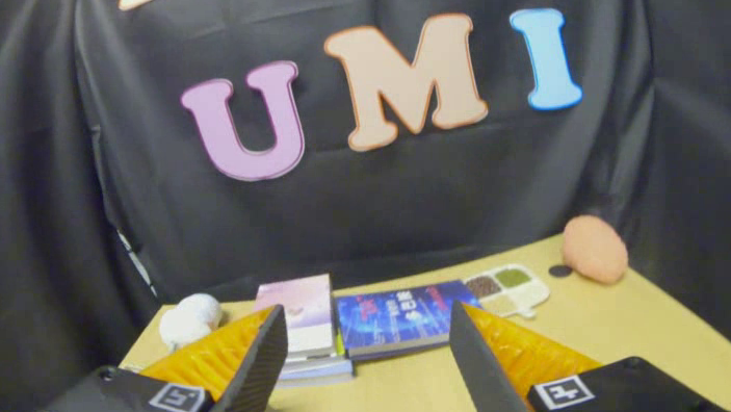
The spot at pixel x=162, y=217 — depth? 847 mm.
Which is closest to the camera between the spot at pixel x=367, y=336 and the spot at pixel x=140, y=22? The spot at pixel x=367, y=336.
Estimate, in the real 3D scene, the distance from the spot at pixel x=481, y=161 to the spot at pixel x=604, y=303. 498 mm.
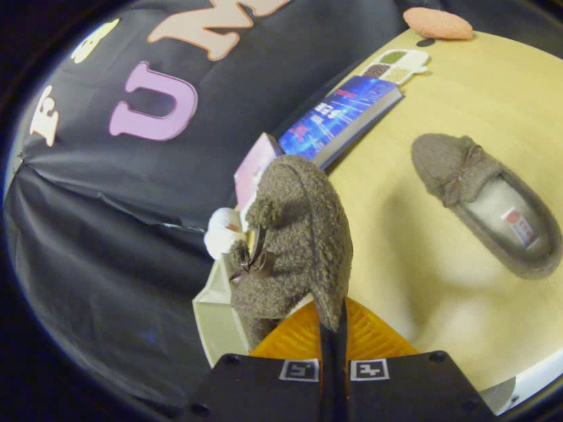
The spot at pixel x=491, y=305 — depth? 136 mm.
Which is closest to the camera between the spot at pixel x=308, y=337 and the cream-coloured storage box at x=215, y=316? The spot at pixel x=308, y=337.
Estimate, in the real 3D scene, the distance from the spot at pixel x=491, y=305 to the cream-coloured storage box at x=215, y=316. 466 mm.
